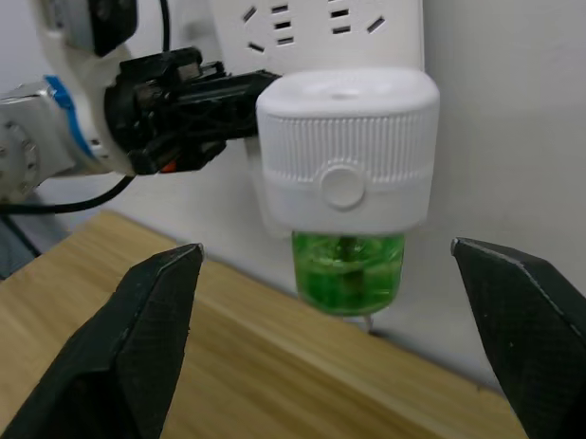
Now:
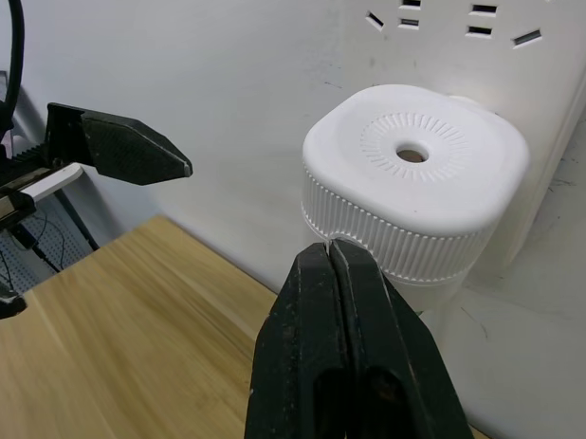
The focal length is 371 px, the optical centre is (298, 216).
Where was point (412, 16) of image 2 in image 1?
[286, 35]
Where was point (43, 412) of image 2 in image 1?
[21, 392]
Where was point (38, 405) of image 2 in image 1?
[15, 387]
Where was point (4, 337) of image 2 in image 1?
out of view
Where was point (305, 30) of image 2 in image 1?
[220, 42]
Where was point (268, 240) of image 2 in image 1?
[212, 219]
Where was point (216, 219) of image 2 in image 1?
[163, 208]
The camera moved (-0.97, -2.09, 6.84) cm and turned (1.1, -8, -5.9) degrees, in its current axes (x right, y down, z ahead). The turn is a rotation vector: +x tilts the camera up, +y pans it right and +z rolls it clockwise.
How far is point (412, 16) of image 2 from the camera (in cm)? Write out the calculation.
Match in image 1: (286, 35)
Lens distortion: small
Corrected for the turn = (286, 35) rotated by (-1.1, 8, 5.9) degrees = (356, 45)
Disparity in x = 356 - 412 = -56 px
Pixels from centre = 356 - 298 = 58 px
Depth = (focal length * move right - pixels from centre * move ahead) / disparity = (371 * (-0.97) - 58 * 6.84) / (-56) = (-359.87 - 396.72) / (-56) = -756.59 / (-56) = 13.5 cm
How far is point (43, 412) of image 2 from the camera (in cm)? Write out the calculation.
Match in image 1: (21, 392)
Lens distortion: small
Corrected for the turn = (21, 392) rotated by (-1.1, 8, 5.9) degrees = (78, 360)
Disparity in y = 360 - 412 = -52 px
Pixels from centre = 360 - 216 = 144 px
Depth = (focal length * move down - pixels from centre * move ahead) / disparity = (371 * (-2.09) - 144 * 6.84) / (-52) = (-775.39 - 984.96) / (-52) = -1760.35 / (-52) = 33.9 cm
